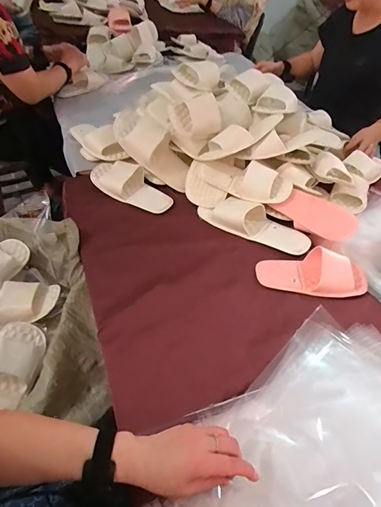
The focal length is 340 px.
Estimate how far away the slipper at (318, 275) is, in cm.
70.5
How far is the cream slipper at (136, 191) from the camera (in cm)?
86.4
